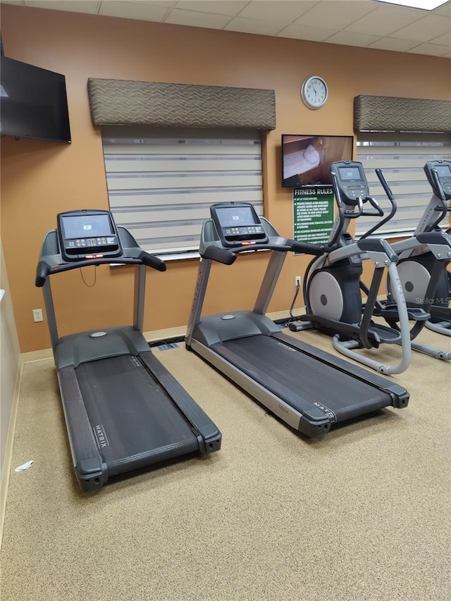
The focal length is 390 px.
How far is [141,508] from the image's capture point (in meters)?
1.93

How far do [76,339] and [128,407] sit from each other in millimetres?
1223

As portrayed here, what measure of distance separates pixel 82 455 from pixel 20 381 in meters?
1.75

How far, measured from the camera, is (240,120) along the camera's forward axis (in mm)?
4199

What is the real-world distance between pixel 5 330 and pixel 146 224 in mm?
1827

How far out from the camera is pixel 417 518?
179 cm

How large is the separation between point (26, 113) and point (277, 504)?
3408mm

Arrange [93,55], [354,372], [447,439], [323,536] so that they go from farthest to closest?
1. [93,55]
2. [354,372]
3. [447,439]
4. [323,536]

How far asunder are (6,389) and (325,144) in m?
4.24

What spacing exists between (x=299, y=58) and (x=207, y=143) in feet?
4.93

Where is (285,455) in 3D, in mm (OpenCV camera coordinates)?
(354, 921, 2293)

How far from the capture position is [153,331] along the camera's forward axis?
4363mm

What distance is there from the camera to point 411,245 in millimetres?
3307

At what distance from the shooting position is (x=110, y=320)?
13.6ft

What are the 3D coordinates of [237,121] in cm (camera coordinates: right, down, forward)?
(13, -194, 419)

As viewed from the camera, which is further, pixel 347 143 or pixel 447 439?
pixel 347 143

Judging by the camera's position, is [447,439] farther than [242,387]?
No

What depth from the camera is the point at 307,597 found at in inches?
57.2

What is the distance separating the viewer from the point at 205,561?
5.30ft

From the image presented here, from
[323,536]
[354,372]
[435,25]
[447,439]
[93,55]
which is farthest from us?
[435,25]

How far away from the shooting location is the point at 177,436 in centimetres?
224

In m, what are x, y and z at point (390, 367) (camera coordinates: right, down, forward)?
(1.34, 0.54, 3.12)
